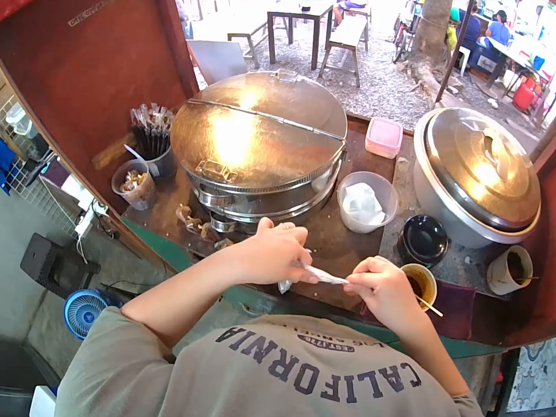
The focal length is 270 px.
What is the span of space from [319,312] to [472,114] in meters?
0.70

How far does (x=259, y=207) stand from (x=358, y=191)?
0.25 metres

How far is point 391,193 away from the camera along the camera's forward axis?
623 millimetres

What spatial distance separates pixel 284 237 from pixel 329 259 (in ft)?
0.88

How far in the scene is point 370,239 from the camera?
2.097ft

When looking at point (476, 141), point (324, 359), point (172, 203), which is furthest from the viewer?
point (172, 203)

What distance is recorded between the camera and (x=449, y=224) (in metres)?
0.55

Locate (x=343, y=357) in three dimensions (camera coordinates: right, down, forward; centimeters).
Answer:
(7.1, 16.3, 25.7)

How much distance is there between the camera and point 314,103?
1.975 feet

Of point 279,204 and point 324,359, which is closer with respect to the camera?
point 324,359

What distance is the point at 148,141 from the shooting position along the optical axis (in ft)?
2.23

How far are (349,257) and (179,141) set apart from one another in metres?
0.46

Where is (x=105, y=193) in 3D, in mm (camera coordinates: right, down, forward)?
(-463, -40, 621)

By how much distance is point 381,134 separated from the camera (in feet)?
2.43

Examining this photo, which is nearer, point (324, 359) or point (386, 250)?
point (324, 359)

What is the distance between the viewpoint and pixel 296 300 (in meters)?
0.61

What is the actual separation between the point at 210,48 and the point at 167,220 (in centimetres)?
52.7

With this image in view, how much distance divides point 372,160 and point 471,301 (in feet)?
1.65

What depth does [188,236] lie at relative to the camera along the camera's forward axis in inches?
25.61

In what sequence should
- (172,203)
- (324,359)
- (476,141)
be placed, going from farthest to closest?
(172,203), (476,141), (324,359)

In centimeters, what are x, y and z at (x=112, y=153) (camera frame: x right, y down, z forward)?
(-43.8, -14.6, 61.0)

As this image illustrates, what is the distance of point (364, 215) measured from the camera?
630 mm
